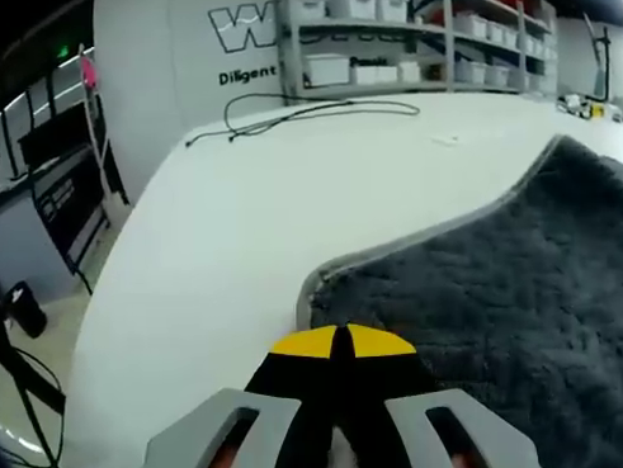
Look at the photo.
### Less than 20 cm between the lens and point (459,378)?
Yes.

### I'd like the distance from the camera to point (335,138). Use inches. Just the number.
16.8

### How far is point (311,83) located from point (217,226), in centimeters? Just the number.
220.9

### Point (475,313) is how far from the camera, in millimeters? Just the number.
119

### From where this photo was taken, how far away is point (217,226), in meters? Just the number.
0.236

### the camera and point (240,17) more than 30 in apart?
Yes.

